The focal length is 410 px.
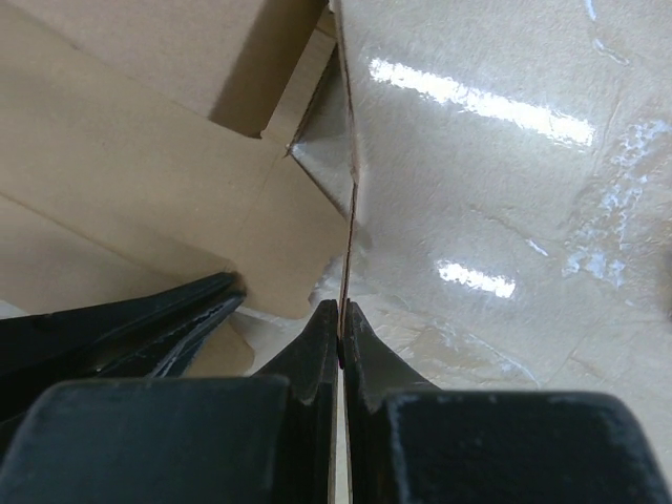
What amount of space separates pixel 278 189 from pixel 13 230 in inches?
5.74

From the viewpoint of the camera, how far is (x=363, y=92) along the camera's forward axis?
0.18 meters

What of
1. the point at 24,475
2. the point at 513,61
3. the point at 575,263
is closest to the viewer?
the point at 24,475

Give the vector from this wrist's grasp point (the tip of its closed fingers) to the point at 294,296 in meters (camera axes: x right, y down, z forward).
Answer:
(-0.024, 0.002, 0.062)

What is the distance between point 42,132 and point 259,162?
0.11m

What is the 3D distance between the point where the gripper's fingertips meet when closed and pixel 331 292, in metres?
0.06

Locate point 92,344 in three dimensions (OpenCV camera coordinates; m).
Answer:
(-0.093, 0.032, 0.152)

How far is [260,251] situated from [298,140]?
0.06m

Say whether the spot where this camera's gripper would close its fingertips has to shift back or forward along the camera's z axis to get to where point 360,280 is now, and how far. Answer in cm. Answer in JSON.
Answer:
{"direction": "forward", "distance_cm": 5.6}

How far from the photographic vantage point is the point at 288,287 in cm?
21.0

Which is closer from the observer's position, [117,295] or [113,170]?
[113,170]

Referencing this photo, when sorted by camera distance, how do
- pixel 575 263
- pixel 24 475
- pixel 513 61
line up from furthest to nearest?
1. pixel 575 263
2. pixel 513 61
3. pixel 24 475

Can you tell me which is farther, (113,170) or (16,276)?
(16,276)

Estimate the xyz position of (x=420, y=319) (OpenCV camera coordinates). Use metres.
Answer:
(0.039, 0.031, 0.210)

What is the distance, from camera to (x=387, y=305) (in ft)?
0.69

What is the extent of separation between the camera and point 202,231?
20.5cm

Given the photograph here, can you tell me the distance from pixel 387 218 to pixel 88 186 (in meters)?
0.15

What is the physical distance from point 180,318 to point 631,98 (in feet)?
0.70

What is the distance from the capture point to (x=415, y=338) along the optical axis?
0.701 ft

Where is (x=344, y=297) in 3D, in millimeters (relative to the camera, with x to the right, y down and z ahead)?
(0, 19, 199)

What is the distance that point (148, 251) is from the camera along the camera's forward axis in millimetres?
211

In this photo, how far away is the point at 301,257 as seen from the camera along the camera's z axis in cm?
20.4

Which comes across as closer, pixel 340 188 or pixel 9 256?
pixel 340 188

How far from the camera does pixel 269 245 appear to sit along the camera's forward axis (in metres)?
0.20

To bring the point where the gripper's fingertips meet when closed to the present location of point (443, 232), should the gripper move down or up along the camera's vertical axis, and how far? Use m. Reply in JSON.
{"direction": "up", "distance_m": 0.030}

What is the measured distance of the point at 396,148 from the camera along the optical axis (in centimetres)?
18.4

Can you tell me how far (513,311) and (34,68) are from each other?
0.25 metres
